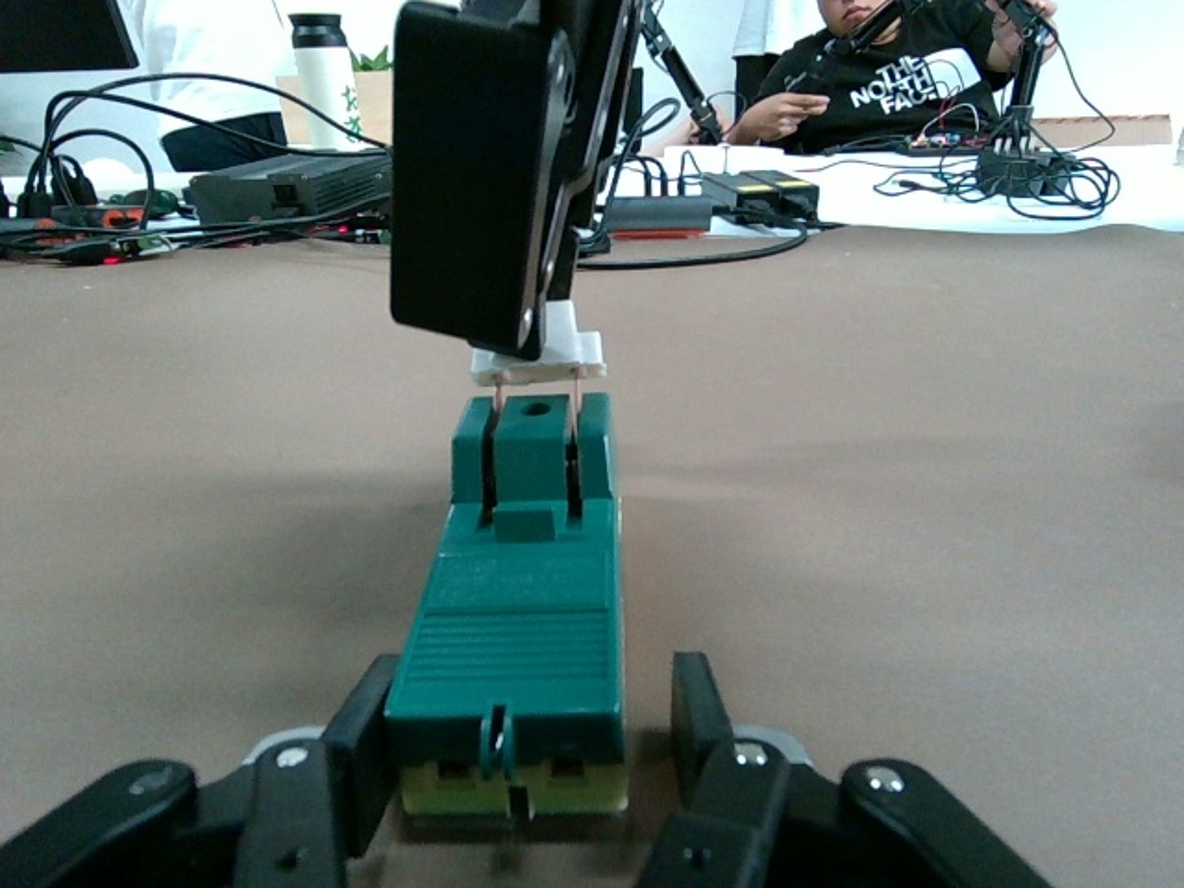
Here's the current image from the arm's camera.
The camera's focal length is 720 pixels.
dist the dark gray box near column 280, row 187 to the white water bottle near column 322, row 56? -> 31.0cm
